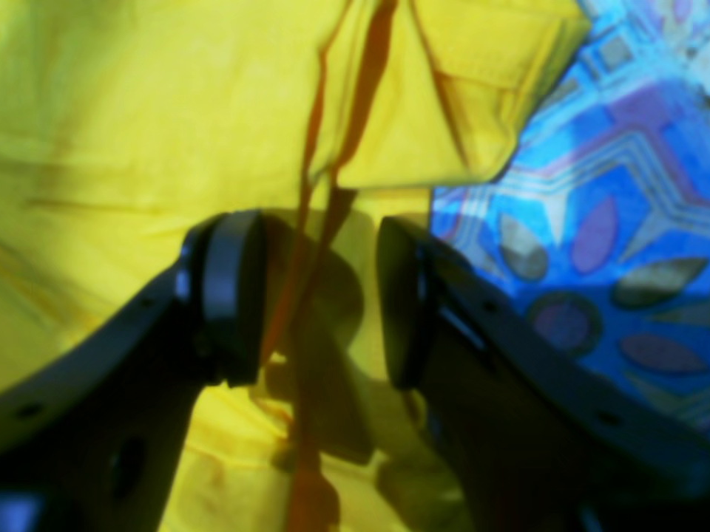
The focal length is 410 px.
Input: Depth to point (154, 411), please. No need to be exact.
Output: 72 millimetres
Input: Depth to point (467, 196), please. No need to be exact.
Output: 115 millimetres
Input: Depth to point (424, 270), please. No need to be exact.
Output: 89 millimetres
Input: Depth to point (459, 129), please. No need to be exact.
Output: 112 millimetres
